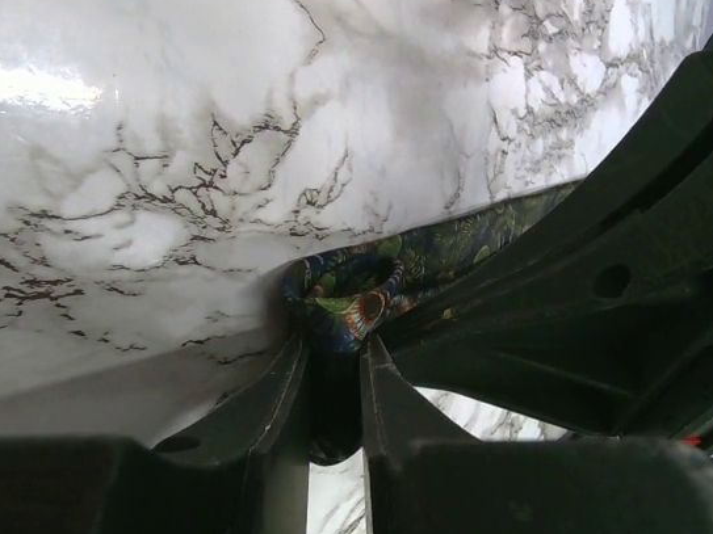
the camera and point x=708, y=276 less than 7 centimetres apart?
no
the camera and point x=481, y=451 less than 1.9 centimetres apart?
no
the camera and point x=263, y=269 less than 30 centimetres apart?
yes
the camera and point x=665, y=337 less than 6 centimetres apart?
no
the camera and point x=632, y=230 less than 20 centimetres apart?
yes
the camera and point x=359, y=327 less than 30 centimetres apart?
yes
